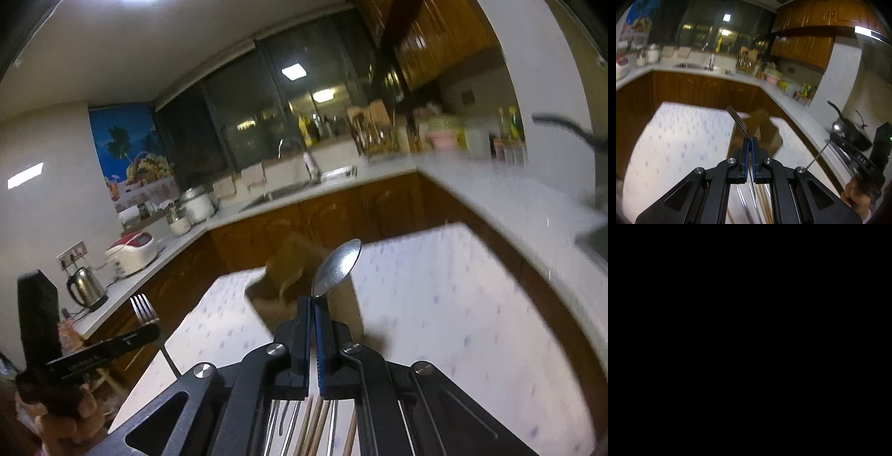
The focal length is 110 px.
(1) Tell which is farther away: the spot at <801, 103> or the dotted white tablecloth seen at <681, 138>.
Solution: the spot at <801, 103>
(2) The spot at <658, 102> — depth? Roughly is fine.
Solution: 41 inches
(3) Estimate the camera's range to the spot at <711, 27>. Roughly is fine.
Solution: 50 inches
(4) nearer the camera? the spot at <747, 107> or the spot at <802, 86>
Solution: the spot at <802, 86>
